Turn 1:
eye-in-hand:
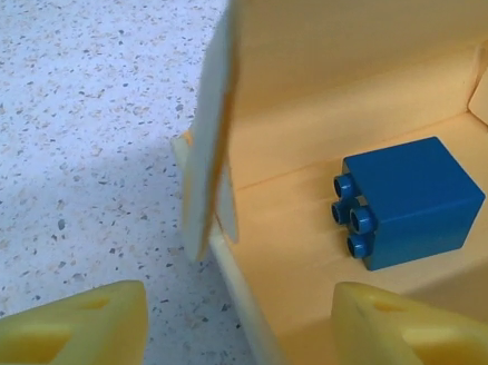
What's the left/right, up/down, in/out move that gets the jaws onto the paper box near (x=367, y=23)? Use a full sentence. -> Expressed in the hand's own frame, the displacement to the paper box near (x=367, y=23) is 3.4 cm right, 4.9 cm up and 5.1 cm forward.
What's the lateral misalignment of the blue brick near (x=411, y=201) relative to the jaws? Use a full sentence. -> The left-right offset of the blue brick near (x=411, y=201) with respect to the end effector is 5.9 cm right.
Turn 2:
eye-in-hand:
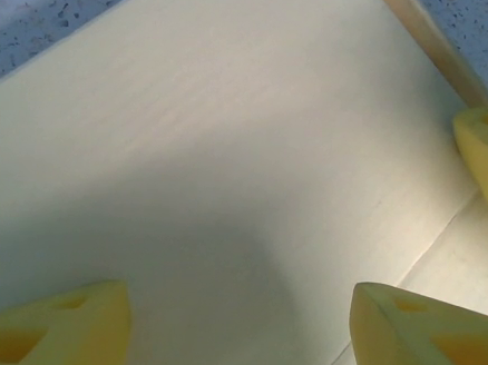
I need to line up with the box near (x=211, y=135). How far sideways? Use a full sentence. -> The lateral offset of the box near (x=211, y=135) from the gripper fingertips is 0.7 cm left.
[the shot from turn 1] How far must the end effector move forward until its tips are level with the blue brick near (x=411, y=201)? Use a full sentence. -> Projected onto the approach axis, the distance from the fingertips to the blue brick near (x=411, y=201) comes to 5.6 cm.
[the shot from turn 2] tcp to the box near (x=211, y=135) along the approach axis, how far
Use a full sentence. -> Looking down the gripper's axis, the fingertips are behind the box near (x=211, y=135) by 2.8 cm.
